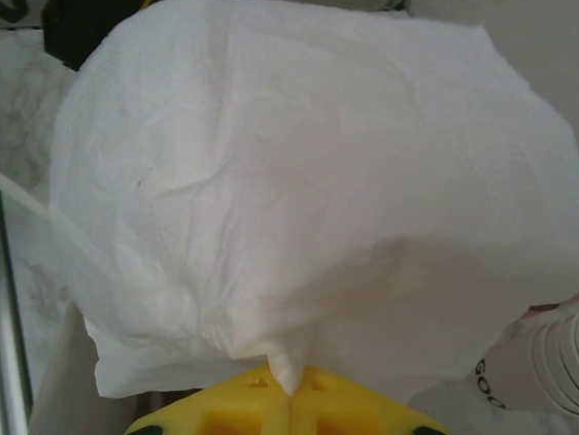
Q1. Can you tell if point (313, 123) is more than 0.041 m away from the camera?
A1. Yes.

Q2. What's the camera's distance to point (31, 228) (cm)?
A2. 42.4 cm from the camera.

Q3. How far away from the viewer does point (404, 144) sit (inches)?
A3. Looks like 3.5 in.

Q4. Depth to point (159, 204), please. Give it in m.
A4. I'd say 0.088 m.

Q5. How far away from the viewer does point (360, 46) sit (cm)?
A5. 10.1 cm.

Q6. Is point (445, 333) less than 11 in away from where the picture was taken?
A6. Yes.

